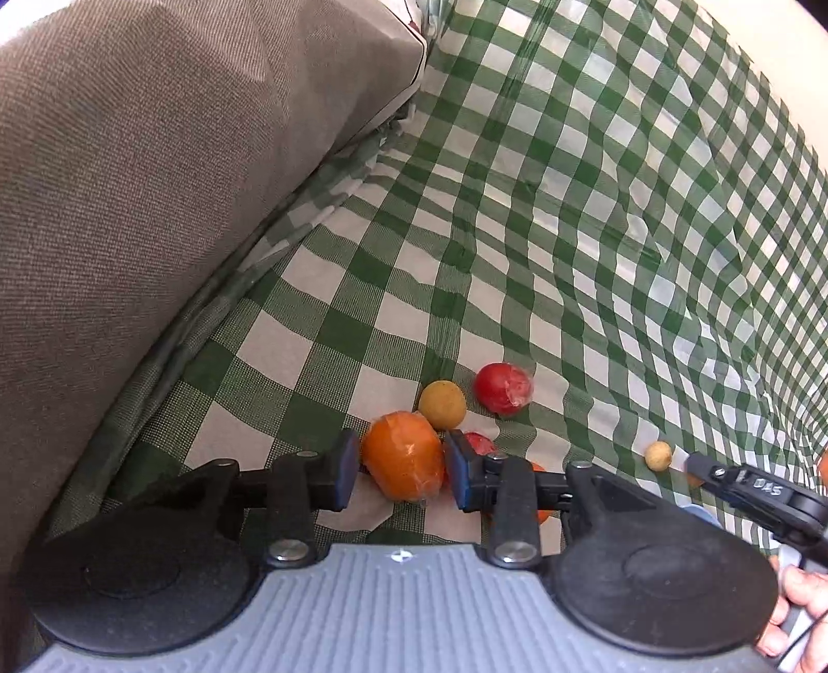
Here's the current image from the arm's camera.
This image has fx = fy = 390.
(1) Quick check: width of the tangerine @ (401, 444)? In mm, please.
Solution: Around 33 mm.
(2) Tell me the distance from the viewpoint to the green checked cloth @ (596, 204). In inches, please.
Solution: Around 16 in.
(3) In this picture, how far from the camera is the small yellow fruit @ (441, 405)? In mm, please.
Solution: Around 197 mm.
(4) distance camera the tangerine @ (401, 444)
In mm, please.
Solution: Around 156 mm.
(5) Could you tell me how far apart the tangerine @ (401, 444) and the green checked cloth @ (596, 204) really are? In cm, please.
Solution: Around 40 cm.
